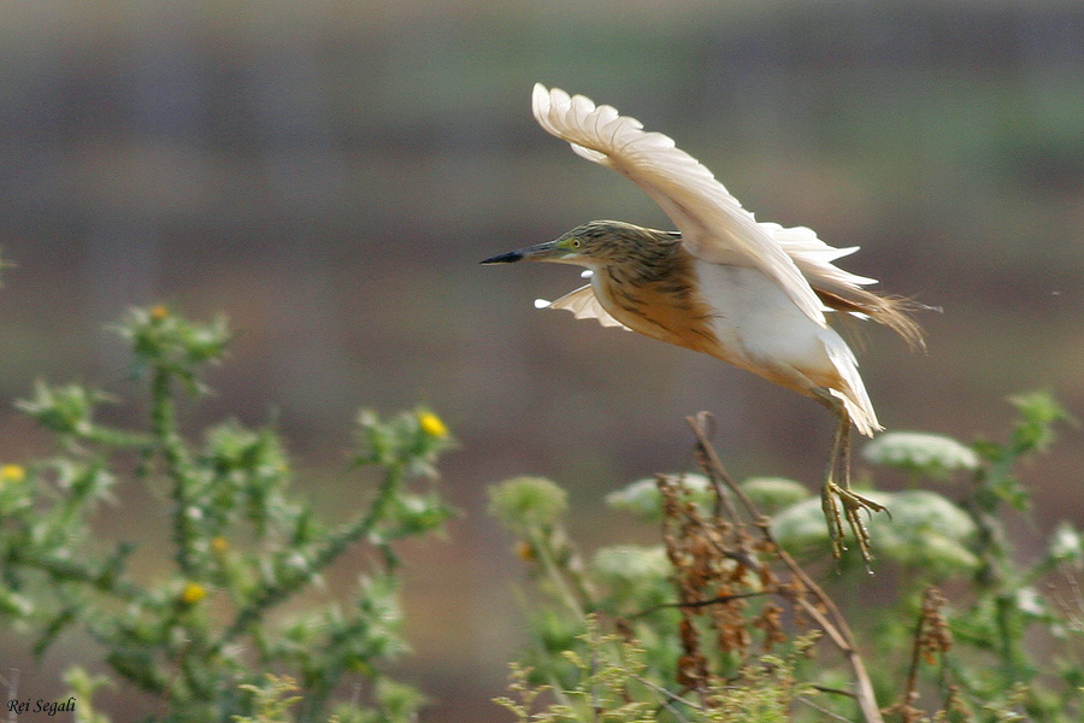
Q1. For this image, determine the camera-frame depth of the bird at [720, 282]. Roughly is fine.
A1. In camera coordinates, the bird at [720, 282] has a depth of 1.3 meters.

